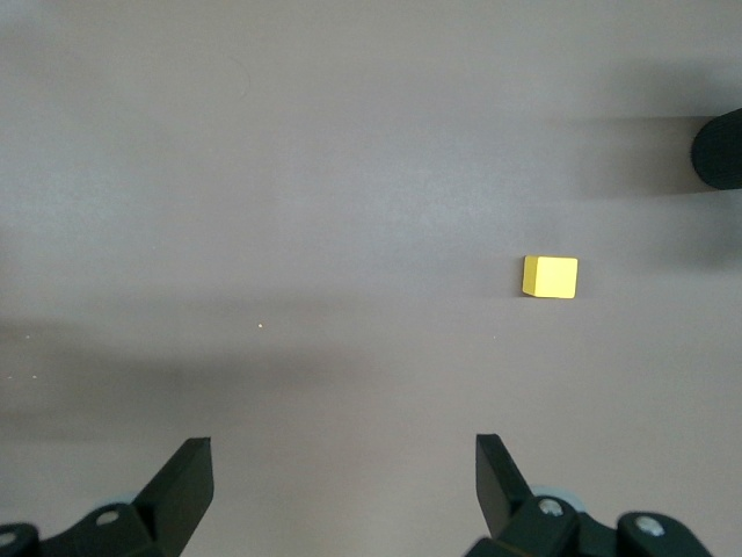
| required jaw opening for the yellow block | 6.0 centimetres. |
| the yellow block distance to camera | 54.8 centimetres. |
